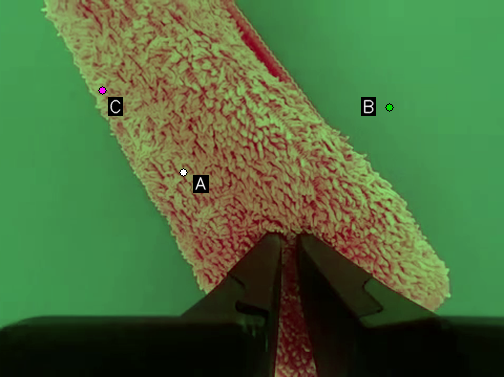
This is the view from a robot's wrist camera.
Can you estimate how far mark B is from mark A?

92mm

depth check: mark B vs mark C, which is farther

mark B

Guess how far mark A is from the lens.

115mm

